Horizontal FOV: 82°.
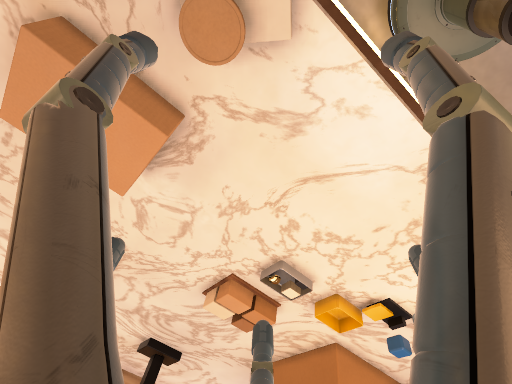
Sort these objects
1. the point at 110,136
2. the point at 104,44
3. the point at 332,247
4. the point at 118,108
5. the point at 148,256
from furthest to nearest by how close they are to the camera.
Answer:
1. the point at 148,256
2. the point at 332,247
3. the point at 110,136
4. the point at 118,108
5. the point at 104,44

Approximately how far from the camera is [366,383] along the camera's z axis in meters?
1.116

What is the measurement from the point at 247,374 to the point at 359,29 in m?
1.653

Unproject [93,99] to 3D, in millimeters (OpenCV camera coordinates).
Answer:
(-39, -22, 70)

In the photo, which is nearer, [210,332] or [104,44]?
[104,44]

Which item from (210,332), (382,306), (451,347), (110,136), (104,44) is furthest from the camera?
(210,332)

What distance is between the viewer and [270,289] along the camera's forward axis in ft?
3.229

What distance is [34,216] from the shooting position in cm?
4.6

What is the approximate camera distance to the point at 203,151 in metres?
0.683

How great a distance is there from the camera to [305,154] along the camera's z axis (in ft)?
2.120

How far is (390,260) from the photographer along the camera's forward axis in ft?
2.659

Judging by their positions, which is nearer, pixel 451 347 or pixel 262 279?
pixel 451 347

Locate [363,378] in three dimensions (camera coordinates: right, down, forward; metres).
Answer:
(0.410, 0.712, 1.120)

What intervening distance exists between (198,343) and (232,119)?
112.3cm

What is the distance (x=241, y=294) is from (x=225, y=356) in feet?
2.014

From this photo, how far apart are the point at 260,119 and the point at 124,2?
1.037ft

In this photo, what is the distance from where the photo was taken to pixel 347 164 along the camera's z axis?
64.5cm

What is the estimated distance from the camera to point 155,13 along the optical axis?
0.518 meters

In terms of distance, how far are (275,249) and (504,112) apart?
81.4 centimetres

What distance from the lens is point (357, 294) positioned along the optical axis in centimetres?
92.8

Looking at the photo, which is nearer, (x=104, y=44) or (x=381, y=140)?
(x=104, y=44)

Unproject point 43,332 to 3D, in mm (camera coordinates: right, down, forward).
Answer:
(-27, 18, 37)

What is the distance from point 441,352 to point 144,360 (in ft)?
6.144
